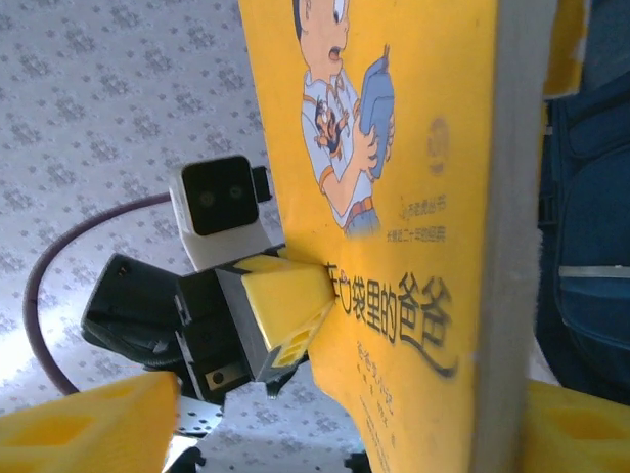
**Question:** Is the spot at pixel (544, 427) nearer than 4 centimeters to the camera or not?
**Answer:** no

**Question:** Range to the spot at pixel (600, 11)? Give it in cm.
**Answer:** 35.1 centimeters

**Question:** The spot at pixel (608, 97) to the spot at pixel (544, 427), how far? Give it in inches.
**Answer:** 14.8 inches

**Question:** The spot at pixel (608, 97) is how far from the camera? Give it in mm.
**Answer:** 337 millimeters

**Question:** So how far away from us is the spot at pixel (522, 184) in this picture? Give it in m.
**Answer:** 0.053 meters

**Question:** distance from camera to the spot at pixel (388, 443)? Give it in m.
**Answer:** 0.100 meters

